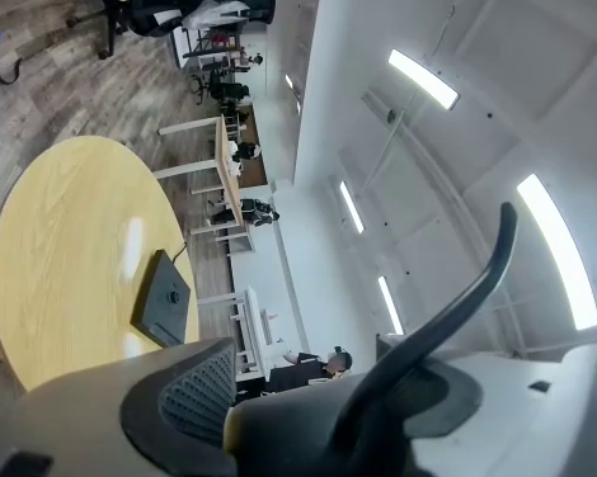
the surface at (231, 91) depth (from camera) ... 3.99 metres
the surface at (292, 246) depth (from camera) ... 4.99 metres
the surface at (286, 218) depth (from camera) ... 5.32 metres
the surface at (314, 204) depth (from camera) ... 5.63 metres
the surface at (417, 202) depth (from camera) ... 3.04 metres
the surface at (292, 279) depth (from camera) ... 4.68 metres
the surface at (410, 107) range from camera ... 2.66 metres
